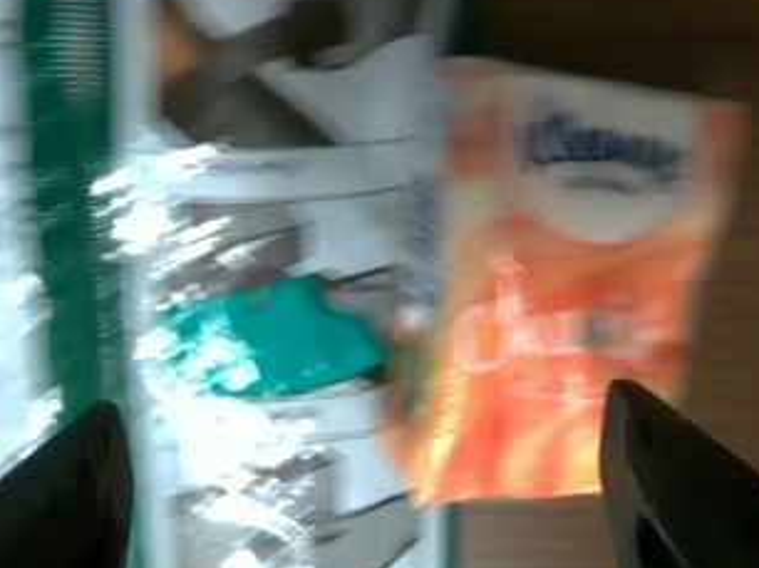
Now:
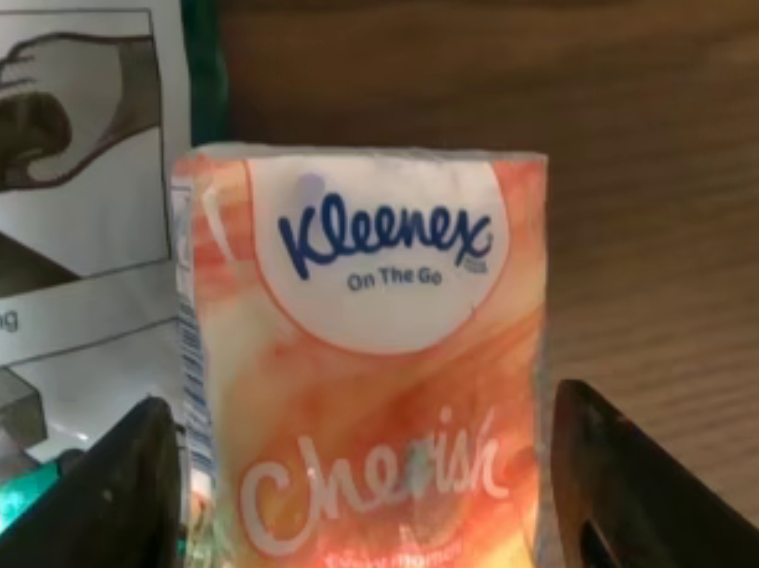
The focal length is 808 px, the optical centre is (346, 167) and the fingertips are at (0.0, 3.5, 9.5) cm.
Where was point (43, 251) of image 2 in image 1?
[323, 120]
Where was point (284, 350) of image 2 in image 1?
[504, 226]
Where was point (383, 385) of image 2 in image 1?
[576, 265]
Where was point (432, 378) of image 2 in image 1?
[616, 267]
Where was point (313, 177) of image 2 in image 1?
[549, 96]
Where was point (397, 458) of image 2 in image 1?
[576, 323]
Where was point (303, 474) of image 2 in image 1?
[506, 319]
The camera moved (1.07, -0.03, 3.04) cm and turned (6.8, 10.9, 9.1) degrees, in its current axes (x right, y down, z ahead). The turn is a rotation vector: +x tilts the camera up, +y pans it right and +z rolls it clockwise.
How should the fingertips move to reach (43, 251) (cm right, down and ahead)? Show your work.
Match in image 1: (323, 120)
Lens distortion: small
Corrected for the turn = (323, 120) rotated by (-6.8, -10.9, -9.1) degrees = (167, 233)
Disparity in x = 167 − 43 = 124 px
Pixels from centre = 167 − 346 = -179 px
Depth = (focal length × move right − pixels from centre × move ahead) / disparity = (808 × 1.07 − (-179) × 3.04) / 124 = (864.56 − (-544.16)) / 124 = 1408.72 / 124 = 11.4 cm
Right of the camera = (x − centre x) × depth / focal length = (43 − 346) × 11.4 / 808 = -4.3 cm
Down from the camera = (y − centre y) × depth / focal length = (251 − 167) × 11.4 / 808 = 1.2 cm
Offset = (right, down, depth) − fingertips = (-4.3, 1.2, 11.4) − (0.0, 3.5, 9.5) = (-4.3, -2.3, 1.9) cm
Is that point where the fingertips would close? no
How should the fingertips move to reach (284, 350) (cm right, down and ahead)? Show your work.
Match in image 1: (504, 226)
Lens distortion: small
Corrected for the turn = (504, 226) rotated by (-6.8, -10.9, -9.1) degrees = (365, 308)
Disparity in x = 365 − 284 = 81 px
Pixels from centre = 365 − 346 = 19 px
Depth = (focal length × move right − pixels from centre × move ahead) / disparity = (808 × 1.07 − 19 × 3.04) / 81 = (864.56 − 57.76) / 81 = 806.8 / 81 = 10.0 cm
Right of the camera = (x − centre x) × depth / focal length = (284 − 346) × 10.0 / 808 = -0.8 cm
Down from the camera = (y − centre y) × depth / focal length = (350 − 167) × 10.0 / 808 = 2.3 cm
Offset = (right, down, depth) − fingertips = (-0.8, 2.3, 10.0) − (0.0, 3.5, 9.5) = (-0.8, -1.2, 0.5) cm
Is that point where the fingertips would close? maybe
